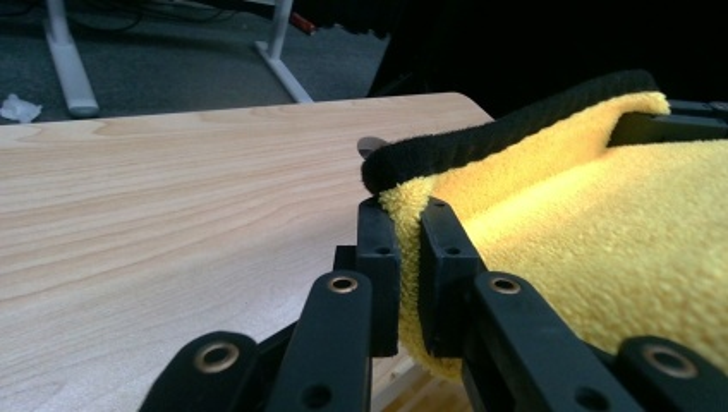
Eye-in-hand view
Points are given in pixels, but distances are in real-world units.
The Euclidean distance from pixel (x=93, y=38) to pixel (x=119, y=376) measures 1.529 m.
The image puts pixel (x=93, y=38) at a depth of 1.278 m.
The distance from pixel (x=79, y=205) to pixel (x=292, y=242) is 0.127 m.
